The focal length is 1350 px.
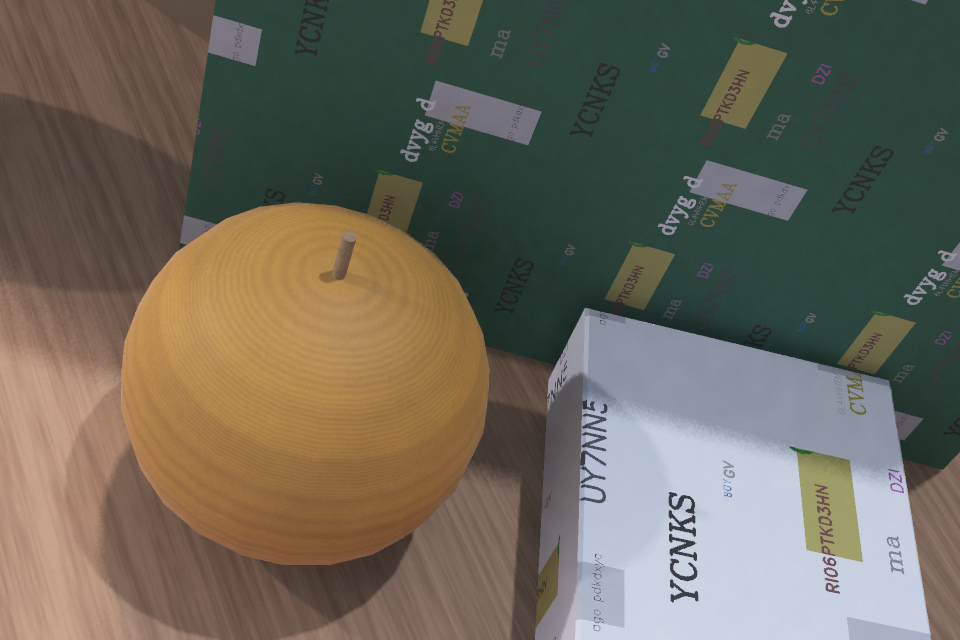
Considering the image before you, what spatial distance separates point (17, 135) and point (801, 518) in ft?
0.67

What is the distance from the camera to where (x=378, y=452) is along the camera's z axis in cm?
23.4

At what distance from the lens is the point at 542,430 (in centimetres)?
31.3

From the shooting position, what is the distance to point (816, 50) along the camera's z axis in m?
0.25

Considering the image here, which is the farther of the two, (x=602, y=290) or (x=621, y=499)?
(x=602, y=290)

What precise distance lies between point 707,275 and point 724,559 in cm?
6.4

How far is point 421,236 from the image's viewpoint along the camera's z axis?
0.30 m

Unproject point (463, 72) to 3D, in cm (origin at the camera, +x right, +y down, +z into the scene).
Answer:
(-0.3, -4.8, 26.4)

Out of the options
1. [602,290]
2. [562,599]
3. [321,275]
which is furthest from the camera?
[602,290]

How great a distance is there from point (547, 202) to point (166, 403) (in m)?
0.10

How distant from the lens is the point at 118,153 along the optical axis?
1.092 ft

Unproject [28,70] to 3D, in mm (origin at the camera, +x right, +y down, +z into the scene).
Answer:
(-114, -63, 343)

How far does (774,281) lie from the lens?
0.30 m

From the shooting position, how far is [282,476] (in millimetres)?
232

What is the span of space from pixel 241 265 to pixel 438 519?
8.1 cm

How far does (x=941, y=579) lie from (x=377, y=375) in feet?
0.52

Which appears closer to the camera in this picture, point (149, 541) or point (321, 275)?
point (321, 275)

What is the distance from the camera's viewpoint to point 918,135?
26.2 cm

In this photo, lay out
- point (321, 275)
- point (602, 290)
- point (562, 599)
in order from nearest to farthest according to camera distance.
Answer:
point (321, 275)
point (562, 599)
point (602, 290)

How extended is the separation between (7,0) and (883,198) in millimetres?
230

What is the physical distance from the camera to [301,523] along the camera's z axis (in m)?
0.24

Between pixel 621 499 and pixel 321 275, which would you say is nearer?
pixel 321 275

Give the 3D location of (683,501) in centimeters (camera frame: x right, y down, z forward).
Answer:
(4.1, 3.7, 27.4)
